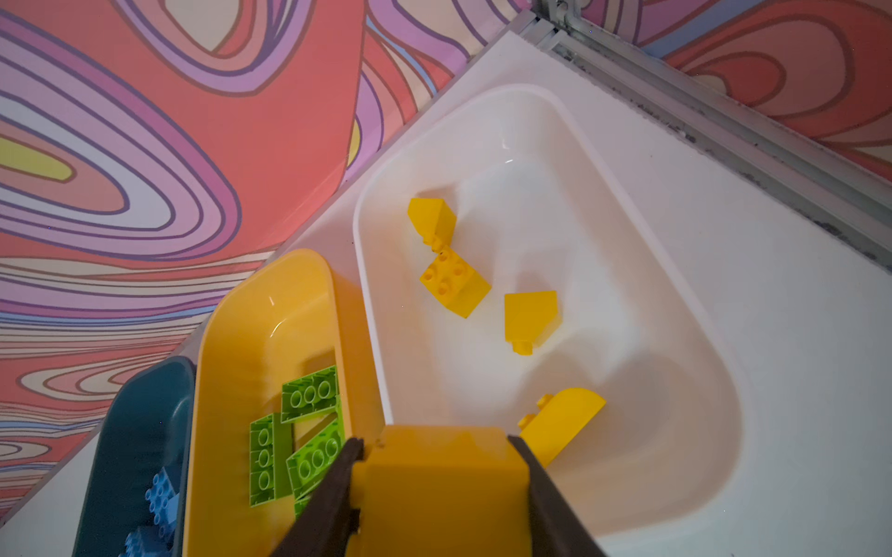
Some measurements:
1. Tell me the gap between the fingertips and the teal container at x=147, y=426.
0.432m.
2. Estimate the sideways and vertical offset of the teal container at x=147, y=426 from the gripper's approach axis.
0.321m to the left and 0.218m down.
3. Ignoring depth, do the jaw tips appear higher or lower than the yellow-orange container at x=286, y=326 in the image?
Lower.
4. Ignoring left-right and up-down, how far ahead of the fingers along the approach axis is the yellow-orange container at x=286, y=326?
0.216m.
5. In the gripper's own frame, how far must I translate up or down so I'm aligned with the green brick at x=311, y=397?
0.123m down.
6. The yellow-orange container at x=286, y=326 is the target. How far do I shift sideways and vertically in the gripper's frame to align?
0.147m to the left and 0.106m down.
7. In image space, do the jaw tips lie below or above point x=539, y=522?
Above.
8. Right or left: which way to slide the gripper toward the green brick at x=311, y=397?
Left.
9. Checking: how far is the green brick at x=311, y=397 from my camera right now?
0.272m.
